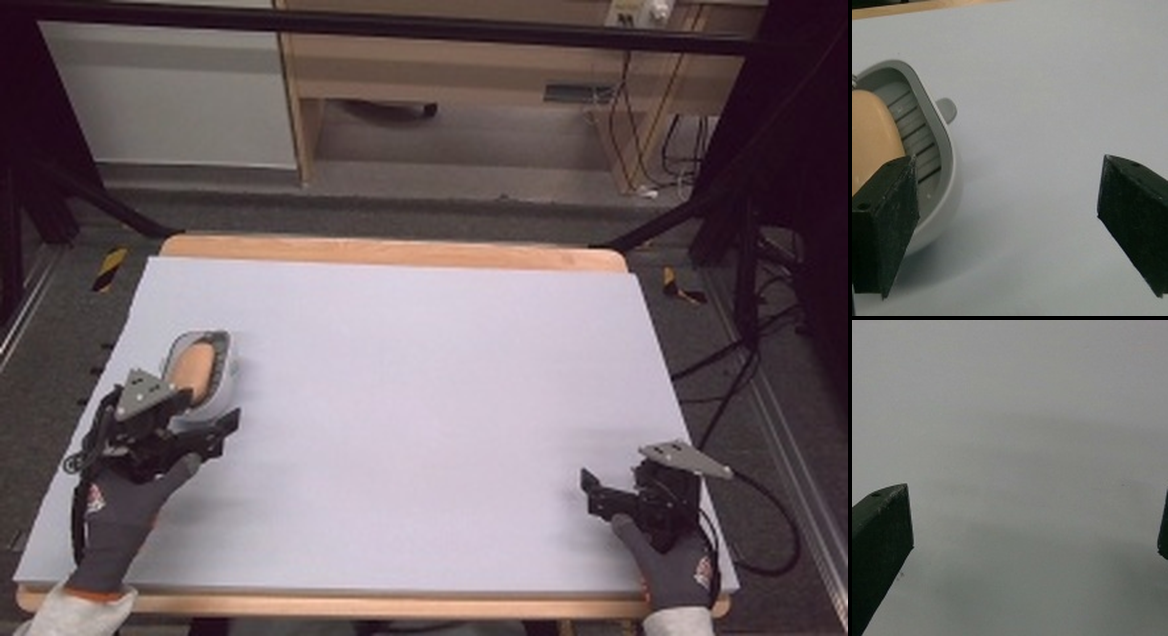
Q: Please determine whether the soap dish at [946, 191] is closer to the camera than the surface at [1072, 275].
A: yes
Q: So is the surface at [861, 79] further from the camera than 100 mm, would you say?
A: yes
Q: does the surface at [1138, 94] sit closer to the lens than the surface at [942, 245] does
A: no
